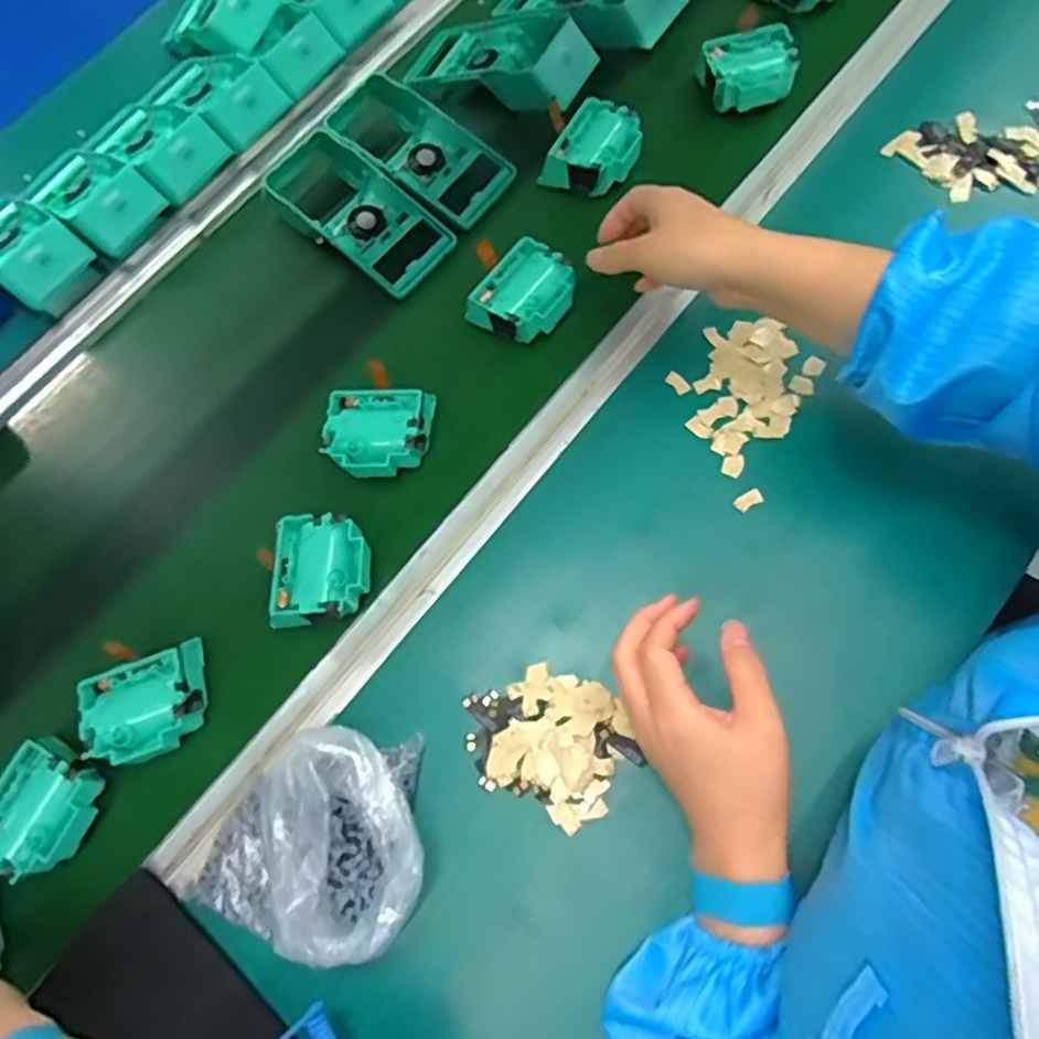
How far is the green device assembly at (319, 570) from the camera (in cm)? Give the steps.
Opposite edges: (307, 513), (307, 626)
Physical size ≈ 8.2 cm
Apparent size = 626 - 513 = 113 px
Focal length ≈ 710 px
Depth = focal length × physical size / apparent size = 710 × 8.2 / 113 = 51.5 cm
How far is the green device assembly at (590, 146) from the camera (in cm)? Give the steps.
Opposite edges: (624, 105), (573, 193)
Physical size ≈ 8.9 cm
Apparent size = √((624 - 573)² + (193 - 105)²) = 102 px
Depth = focal length × physical size / apparent size = 710 × 8.9 / 102 = 62.0 cm
